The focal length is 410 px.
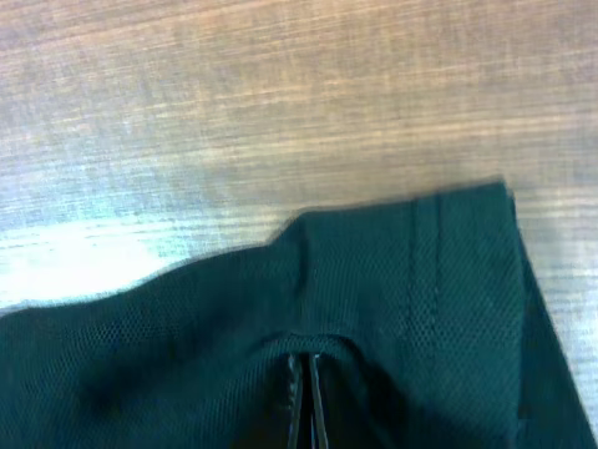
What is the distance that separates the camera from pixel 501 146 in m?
0.099

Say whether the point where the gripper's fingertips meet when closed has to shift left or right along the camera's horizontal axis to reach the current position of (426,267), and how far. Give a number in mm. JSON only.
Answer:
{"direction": "right", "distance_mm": 26}

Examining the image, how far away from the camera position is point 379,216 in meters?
0.100

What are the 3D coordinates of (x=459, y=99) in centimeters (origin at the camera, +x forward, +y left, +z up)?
(10.3, -4.2, 3.2)

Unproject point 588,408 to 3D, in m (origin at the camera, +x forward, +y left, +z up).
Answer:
(0.087, -0.065, -0.041)

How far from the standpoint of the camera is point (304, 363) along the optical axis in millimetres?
84

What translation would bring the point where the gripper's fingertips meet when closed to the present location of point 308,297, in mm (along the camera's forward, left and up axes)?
(4, 1, 17)

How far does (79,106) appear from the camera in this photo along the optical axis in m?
0.128

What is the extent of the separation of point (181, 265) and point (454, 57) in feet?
0.302

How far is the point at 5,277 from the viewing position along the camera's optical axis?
0.125m

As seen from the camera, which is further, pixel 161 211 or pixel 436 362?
pixel 161 211

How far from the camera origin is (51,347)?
0.111 m

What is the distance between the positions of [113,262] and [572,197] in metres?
0.122

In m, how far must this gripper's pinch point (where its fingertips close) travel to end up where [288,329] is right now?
0.012

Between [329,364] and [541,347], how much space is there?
5.0 centimetres

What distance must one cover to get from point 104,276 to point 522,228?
11.3 cm

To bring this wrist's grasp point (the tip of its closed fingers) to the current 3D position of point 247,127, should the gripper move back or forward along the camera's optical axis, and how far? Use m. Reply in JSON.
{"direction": "forward", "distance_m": 0.020}

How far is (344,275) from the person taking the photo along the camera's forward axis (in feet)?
0.320

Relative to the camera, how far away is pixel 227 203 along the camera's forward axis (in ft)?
0.370

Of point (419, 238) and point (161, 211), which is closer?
point (419, 238)

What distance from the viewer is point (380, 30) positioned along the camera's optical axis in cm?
11.0

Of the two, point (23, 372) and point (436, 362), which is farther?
point (23, 372)

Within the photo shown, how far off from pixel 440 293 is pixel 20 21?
0.516 feet

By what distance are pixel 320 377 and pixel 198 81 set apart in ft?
0.294

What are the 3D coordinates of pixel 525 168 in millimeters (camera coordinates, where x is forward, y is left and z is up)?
(97, -56, 14)
